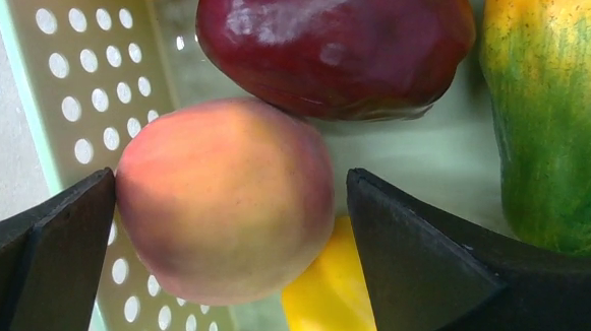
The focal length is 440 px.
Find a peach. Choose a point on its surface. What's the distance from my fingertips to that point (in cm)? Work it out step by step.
Where the fingertips would meet: at (231, 187), depth ≈ 14.8 cm
Peach: at (224, 177), depth ≈ 13.2 cm
Forward = object depth − fingertip depth = 13.2 − 14.8 = -1.6 cm
Right of the fingertips ≈ -0.2 cm
Down from the fingertips ≈ -0.6 cm
Total distance = √(forward² + right² + down²) = √((-1.6)² + (-0.2)² + (-0.6)²) = 1.7 cm
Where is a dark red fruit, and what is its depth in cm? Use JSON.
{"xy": [335, 19], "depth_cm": 12.0}
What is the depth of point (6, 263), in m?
0.08
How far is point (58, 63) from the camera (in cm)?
14.7
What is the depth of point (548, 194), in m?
0.14
